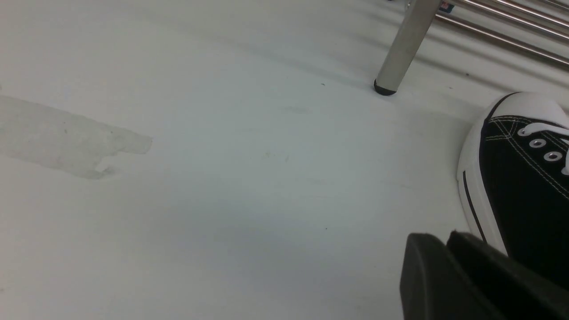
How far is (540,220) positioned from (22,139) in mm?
314

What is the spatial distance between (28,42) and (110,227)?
182 mm

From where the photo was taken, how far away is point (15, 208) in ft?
0.695

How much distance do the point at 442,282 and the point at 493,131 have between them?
0.855 ft

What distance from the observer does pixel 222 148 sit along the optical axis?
0.275 metres

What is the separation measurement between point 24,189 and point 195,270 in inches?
4.11

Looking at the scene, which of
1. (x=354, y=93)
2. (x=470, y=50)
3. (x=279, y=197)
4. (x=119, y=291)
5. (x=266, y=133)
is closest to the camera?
(x=119, y=291)

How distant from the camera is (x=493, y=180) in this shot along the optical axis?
28.3 centimetres

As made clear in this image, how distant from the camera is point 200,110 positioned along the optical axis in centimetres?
29.5

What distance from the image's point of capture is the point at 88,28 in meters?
0.331

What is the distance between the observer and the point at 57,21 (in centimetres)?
32.8

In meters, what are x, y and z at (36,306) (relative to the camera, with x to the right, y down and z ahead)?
(-0.113, 0.064, 0.183)

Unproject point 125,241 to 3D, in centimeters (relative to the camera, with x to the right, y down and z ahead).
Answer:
(-8.5, 4.0, 21.4)

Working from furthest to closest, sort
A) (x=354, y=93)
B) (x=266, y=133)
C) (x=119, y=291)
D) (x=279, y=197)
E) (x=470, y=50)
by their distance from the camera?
1. (x=470, y=50)
2. (x=354, y=93)
3. (x=266, y=133)
4. (x=279, y=197)
5. (x=119, y=291)

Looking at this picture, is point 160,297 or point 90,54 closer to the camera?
point 160,297

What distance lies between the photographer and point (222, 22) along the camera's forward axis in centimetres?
38.7

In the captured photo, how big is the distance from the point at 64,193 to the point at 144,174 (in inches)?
1.72

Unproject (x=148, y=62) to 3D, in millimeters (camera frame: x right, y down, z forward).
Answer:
(-109, -81, 318)

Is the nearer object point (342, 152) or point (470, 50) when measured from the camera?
point (342, 152)

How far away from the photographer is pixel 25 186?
22.1 cm

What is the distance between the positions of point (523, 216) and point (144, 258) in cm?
22.6

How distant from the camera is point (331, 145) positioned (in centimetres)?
30.5

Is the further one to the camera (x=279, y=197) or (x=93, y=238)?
(x=279, y=197)
